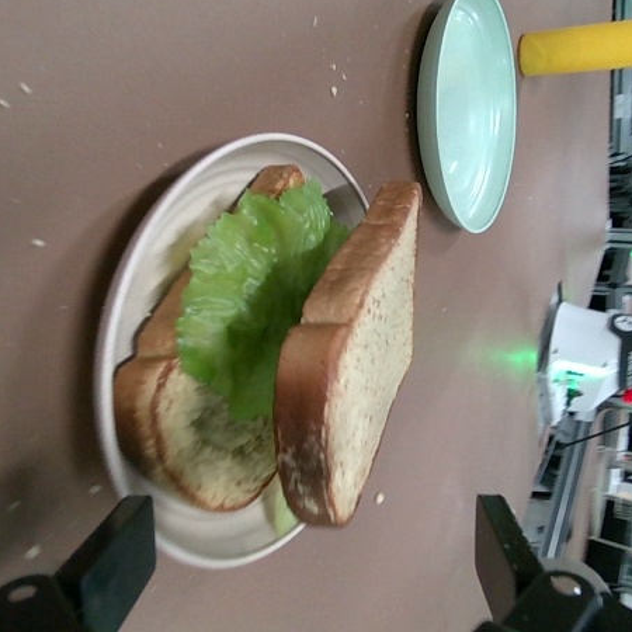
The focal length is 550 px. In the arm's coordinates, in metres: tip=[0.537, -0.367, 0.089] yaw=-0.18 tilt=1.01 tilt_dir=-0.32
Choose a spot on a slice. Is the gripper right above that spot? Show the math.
Slice: at (344, 358)
Going straight down, the gripper lands at: (155, 448)
Offset right in the picture: about 0.028 m
Offset up in the picture: about 0.039 m
Picture right, in the arm's axes = (cos(yaw), sin(yaw)) = (cos(-0.18), sin(-0.18)) = (0.984, -0.179)
Picture up, in the arm's axes = (-sin(yaw), cos(yaw)) = (0.179, 0.984)
Move = offset right * picture right + offset up * picture up = 0.028 * (0.984, -0.179) + 0.039 * (0.179, 0.984) = (0.035, 0.033) m
New position = tip + move = (0.537, -0.367) + (0.035, 0.033) = (0.572, -0.334) m
Length of the move = sqrt(0.035^2 + 0.033^2) = 0.048 m
Lined up (within 0.02 m)? 0.048 >= 0.02, so no
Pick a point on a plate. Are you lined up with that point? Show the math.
Plate: at (198, 537)
Going straight down, the gripper lands at: (155, 448)
Offset right in the picture: about 0.023 m
Offset up in the picture: about -0.055 m
Picture right, in the arm's axes = (cos(yaw), sin(yaw)) = (cos(-0.18), sin(-0.18)) = (0.984, -0.179)
Picture up, in the arm's axes = (-sin(yaw), cos(yaw)) = (0.179, 0.984)
Move = offset right * picture right + offset up * picture up = 0.023 * (0.984, -0.179) + (-0.055) * (0.179, 0.984) = (0.013, -0.058) m
New position = tip + move = (0.537, -0.367) + (0.013, -0.058) = (0.550, -0.425) m
Length of the move = sqrt(0.013^2 + (-0.058)^2) = 0.059 m
Lined up (within 0.02 m)? 0.059 >= 0.02, so no
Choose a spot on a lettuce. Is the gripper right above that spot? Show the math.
Lettuce: at (260, 259)
Going straight down, the gripper lands at: (155, 448)
Offset right in the picture: about 0.058 m
Offset up in the picture: about 0.064 m
Picture right, in the arm's axes = (cos(yaw), sin(yaw)) = (cos(-0.18), sin(-0.18)) = (0.984, -0.179)
Picture up, in the arm's axes = (-sin(yaw), cos(yaw)) = (0.179, 0.984)
Move = offset right * picture right + offset up * picture up = 0.058 * (0.984, -0.179) + 0.064 * (0.179, 0.984) = (0.069, 0.053) m
New position = tip + move = (0.537, -0.367) + (0.069, 0.053) = (0.606, -0.314) m
Length of the move = sqrt(0.069^2 + 0.053^2) = 0.087 m
Lined up (within 0.02 m)? 0.087 >= 0.02, so no
